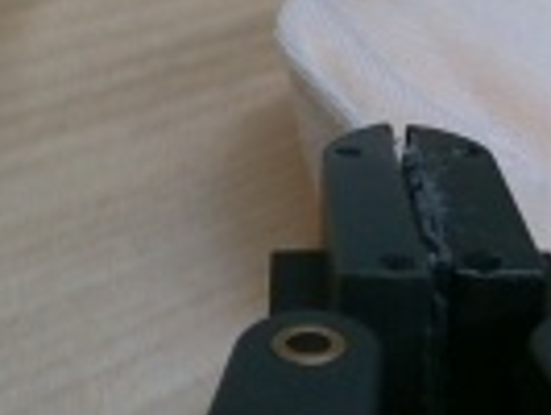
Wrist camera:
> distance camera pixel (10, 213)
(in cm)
Approx. 13 cm
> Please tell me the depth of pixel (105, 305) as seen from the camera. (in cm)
Approx. 12 cm
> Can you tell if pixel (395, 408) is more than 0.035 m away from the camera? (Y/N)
Y
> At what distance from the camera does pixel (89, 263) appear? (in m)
Approx. 0.13 m
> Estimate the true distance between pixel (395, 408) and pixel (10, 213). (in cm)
Approx. 7 cm
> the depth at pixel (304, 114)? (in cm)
Approx. 13 cm
